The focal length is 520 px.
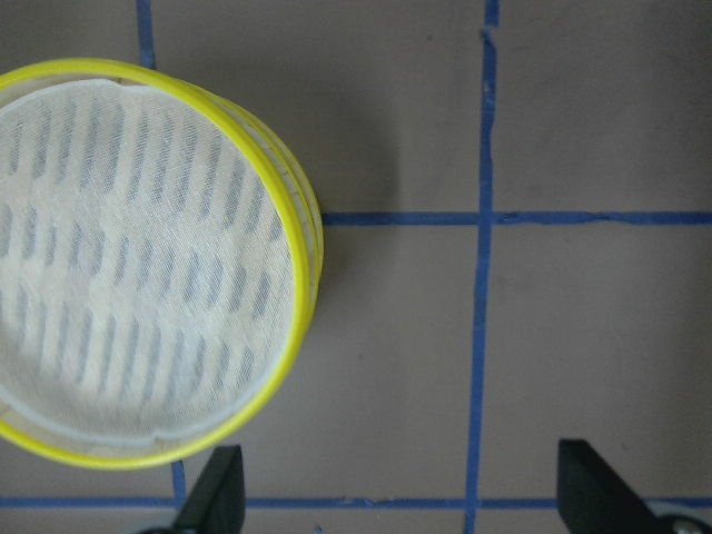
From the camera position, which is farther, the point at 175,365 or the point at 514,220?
the point at 514,220

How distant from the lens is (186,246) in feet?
0.97

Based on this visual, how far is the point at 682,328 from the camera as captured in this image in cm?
39.9

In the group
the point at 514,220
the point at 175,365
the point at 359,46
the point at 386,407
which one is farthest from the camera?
the point at 386,407

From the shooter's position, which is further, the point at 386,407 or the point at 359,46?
the point at 386,407

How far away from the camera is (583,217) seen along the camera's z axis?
0.38 metres

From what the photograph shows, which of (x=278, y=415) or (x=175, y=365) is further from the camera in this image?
(x=278, y=415)

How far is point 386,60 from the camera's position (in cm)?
35.9

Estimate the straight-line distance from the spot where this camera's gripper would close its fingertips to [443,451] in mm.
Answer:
282

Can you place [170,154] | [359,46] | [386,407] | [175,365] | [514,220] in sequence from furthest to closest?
[386,407] > [514,220] > [359,46] > [175,365] > [170,154]

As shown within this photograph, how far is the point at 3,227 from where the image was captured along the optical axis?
0.956ft

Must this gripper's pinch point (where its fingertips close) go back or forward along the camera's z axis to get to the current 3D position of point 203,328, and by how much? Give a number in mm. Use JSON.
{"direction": "forward", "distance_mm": 146}

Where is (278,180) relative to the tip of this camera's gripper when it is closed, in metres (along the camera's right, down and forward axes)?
(-0.051, -0.100, 0.095)

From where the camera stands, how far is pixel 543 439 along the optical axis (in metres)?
0.42

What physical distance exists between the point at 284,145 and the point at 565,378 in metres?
0.28

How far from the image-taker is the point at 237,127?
249 mm

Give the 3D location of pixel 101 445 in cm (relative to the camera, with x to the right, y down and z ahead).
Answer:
(-14.8, 10.3, 29.7)

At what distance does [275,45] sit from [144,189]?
0.471 feet

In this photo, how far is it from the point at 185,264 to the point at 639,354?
0.34 m

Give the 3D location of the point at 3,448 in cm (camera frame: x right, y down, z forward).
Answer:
(-29.1, 15.0, 42.2)

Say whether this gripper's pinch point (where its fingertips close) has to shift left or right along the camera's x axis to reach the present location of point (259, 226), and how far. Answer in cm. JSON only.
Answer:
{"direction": "left", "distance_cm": 6.8}

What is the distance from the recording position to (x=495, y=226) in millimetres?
383

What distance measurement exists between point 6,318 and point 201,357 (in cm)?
11.5

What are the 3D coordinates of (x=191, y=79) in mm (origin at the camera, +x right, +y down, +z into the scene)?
(-116, -131, 361)

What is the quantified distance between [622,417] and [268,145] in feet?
1.14

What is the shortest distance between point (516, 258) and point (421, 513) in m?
0.23

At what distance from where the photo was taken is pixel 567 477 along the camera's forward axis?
0.454 feet
